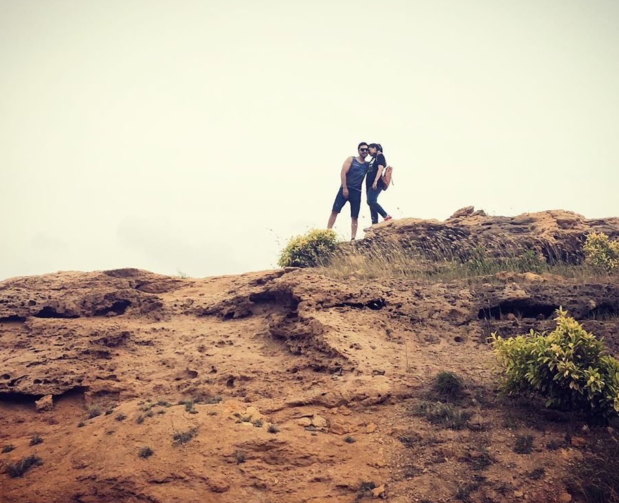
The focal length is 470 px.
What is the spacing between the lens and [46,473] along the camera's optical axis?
5.67m

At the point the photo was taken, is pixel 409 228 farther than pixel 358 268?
Yes

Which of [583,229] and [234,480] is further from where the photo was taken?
[583,229]

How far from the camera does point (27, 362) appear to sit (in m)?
8.14

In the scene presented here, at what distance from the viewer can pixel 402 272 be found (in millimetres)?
10486

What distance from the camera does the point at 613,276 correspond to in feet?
32.3

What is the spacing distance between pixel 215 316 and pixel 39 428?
12.4 ft

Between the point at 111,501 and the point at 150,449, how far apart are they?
0.70m

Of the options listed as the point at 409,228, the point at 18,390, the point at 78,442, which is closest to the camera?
the point at 78,442

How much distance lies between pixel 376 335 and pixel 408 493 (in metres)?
3.39

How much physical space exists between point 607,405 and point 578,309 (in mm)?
3144

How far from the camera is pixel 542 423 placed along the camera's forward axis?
558 cm

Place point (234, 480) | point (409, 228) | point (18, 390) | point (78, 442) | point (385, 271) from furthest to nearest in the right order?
point (409, 228) > point (385, 271) > point (18, 390) > point (78, 442) > point (234, 480)

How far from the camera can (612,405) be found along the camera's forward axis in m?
5.25

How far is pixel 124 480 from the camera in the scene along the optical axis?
17.5 feet

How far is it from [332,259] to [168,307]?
407cm

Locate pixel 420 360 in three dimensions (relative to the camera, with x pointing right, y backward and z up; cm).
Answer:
(177, -737, -173)

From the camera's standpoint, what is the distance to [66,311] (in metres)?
10.2

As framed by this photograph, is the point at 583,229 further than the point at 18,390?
Yes

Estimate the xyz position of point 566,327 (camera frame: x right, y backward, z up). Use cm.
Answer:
(323, -581, -95)

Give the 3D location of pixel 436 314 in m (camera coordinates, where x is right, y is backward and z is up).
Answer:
(2.33, -8.51, -1.17)

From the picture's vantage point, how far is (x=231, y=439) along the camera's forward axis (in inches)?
231

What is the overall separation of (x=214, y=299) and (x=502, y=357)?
254 inches
